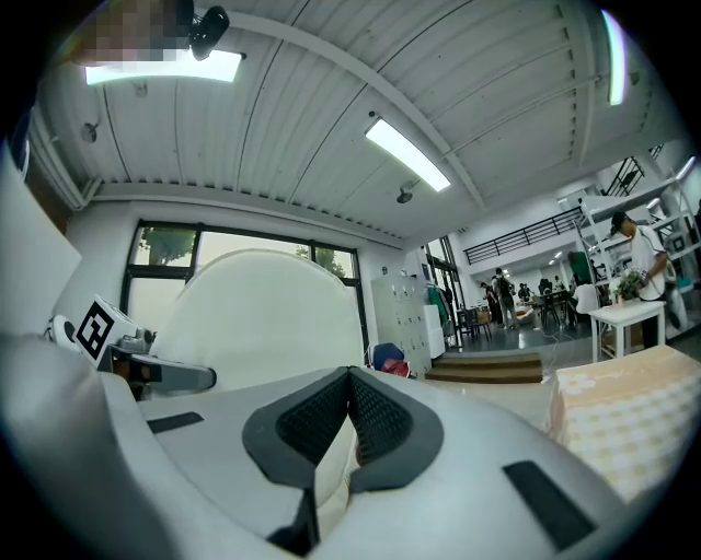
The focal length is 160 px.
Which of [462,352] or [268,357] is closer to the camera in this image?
[268,357]

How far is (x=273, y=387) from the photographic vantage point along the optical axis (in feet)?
0.256

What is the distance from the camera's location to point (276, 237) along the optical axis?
238.9 cm

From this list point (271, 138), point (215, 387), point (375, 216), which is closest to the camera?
point (215, 387)

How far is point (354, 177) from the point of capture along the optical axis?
183.7cm

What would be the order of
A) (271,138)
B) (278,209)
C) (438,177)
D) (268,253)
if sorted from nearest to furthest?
(268,253) → (271,138) → (438,177) → (278,209)

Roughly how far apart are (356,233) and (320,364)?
9.277 feet

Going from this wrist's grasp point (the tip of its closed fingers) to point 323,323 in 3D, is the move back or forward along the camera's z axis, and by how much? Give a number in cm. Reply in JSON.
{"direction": "forward", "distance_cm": 14.1}

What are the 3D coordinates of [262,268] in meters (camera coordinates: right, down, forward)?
(-0.132, -0.025, 0.232)

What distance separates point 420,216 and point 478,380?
2.869m

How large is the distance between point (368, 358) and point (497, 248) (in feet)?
16.613

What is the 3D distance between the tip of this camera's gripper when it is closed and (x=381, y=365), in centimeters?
208.1

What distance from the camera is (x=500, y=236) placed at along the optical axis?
13.069 feet

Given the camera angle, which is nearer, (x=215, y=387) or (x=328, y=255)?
(x=215, y=387)

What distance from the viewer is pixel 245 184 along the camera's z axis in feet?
5.369

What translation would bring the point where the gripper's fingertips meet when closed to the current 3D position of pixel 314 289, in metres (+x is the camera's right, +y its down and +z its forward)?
(-0.048, -0.046, 0.150)

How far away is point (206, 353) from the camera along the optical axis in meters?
0.159

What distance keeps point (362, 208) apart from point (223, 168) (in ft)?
6.367

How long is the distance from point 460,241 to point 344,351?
20.499ft

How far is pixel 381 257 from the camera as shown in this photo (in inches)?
128.38

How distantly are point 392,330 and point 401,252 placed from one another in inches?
80.44

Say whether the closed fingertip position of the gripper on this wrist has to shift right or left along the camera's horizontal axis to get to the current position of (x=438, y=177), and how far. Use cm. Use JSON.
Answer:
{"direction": "right", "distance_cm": 97.2}

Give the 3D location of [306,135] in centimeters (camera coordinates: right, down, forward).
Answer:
(-41.6, -142.4, 122.0)

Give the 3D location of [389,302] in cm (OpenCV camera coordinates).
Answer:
(61.1, 27.0, 252.7)

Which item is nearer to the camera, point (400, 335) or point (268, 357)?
point (268, 357)

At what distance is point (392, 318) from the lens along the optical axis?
8.050 ft

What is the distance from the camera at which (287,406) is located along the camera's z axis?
64 mm
